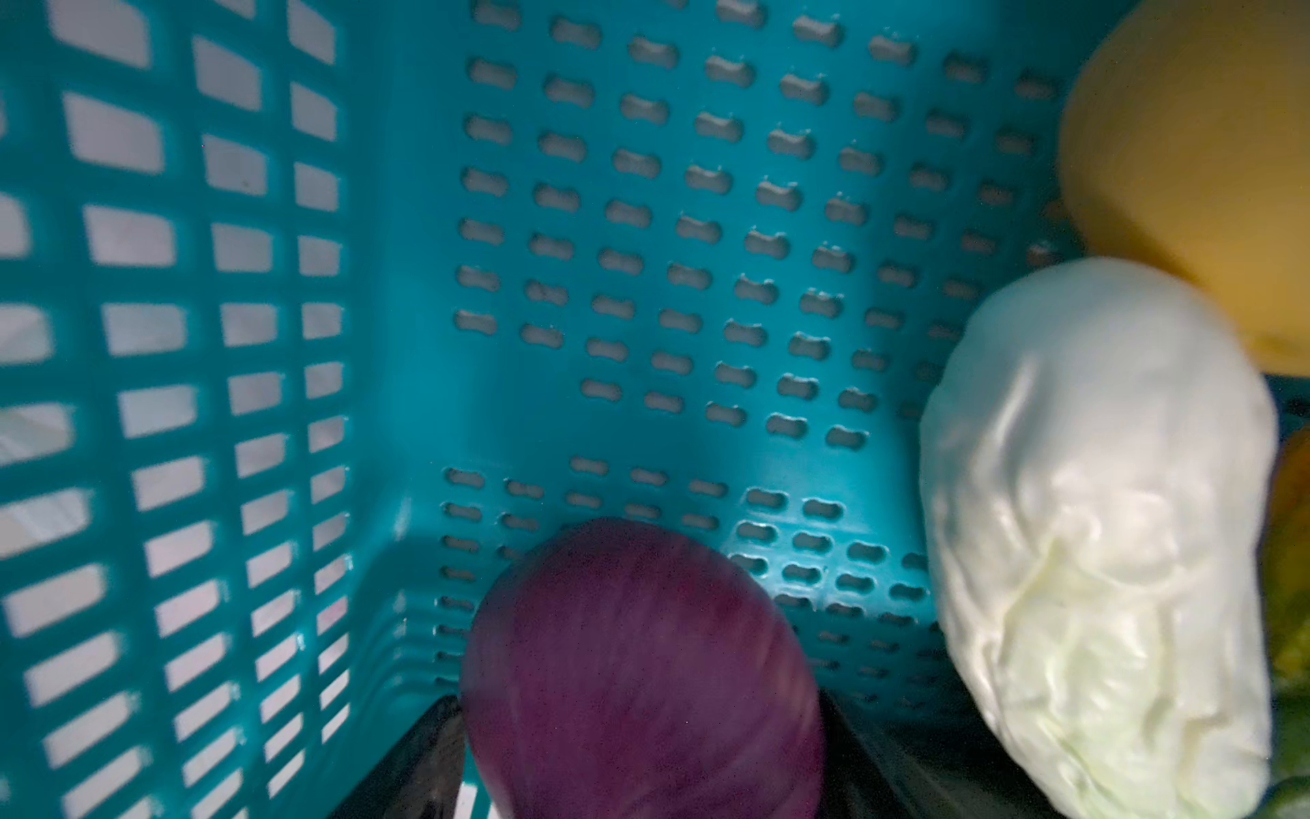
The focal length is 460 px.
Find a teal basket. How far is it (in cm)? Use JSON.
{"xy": [443, 277], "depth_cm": 10.1}
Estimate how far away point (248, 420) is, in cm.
7.9
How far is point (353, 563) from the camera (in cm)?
11.0
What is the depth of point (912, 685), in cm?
13.5
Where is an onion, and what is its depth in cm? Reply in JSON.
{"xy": [638, 689], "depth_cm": 7.6}
